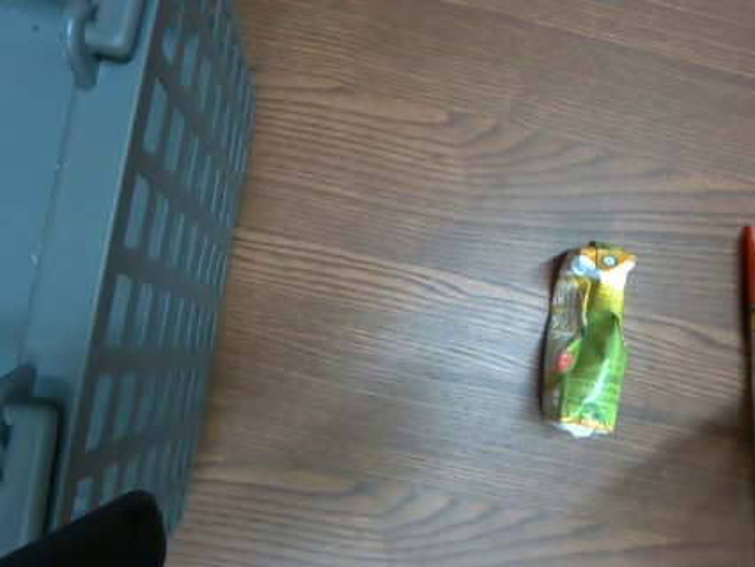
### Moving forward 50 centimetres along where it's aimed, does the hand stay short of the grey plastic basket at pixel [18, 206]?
nope

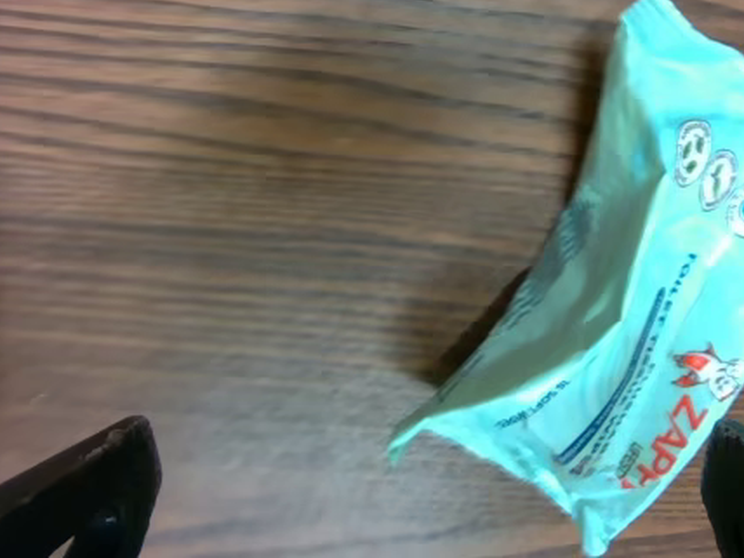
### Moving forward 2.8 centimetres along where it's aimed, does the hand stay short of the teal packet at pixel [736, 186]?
yep

